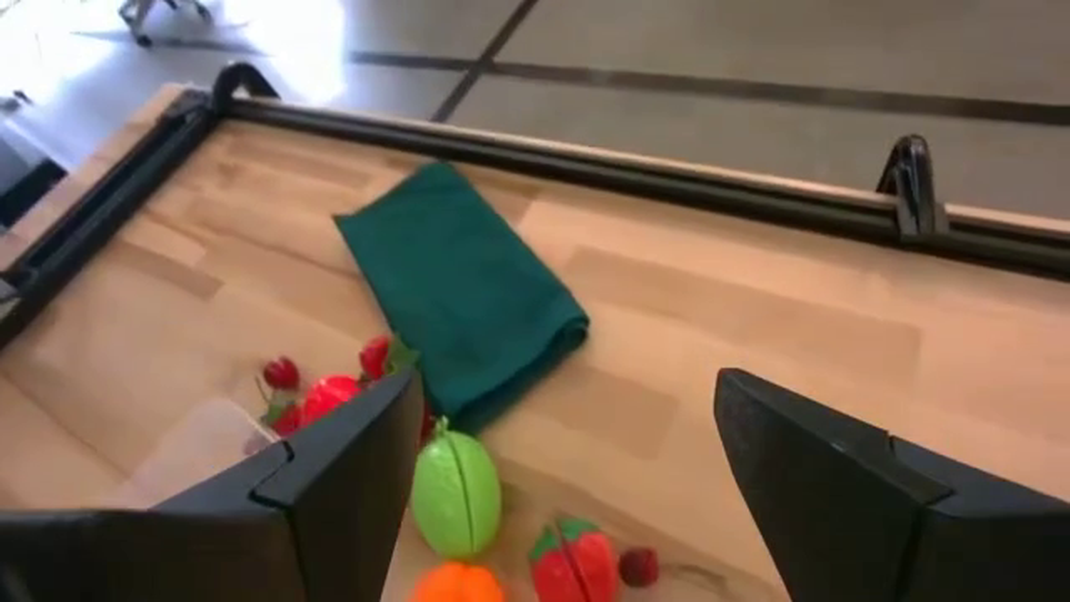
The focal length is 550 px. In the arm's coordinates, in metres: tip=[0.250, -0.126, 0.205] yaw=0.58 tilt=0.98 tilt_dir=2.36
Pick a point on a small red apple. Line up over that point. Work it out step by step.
Small red apple: at (280, 373)
Where the gripper would land: (676, 557)
Offset right in the picture ≈ -0.266 m
Offset up in the picture ≈ 0.132 m
Picture right, in the arm's axes = (cos(yaw), sin(yaw)) = (cos(0.58), sin(0.58)) = (0.836, 0.548)
Picture up, in the arm's axes = (-sin(yaw), cos(yaw)) = (-0.548, 0.836)
Move = offset right × picture right + offset up × picture up = -0.266 × (0.836, 0.548) + 0.132 × (-0.548, 0.836) = (-0.295, -0.035) m
Goal = tip + move = (0.250, -0.126) + (-0.295, -0.035) = (-0.045, -0.161) m
Distance to move = √((-0.295)² + (-0.035)²) = 0.297 m
Lined up already (within 0.02 m)? 0.297 ≥ 0.02, so no
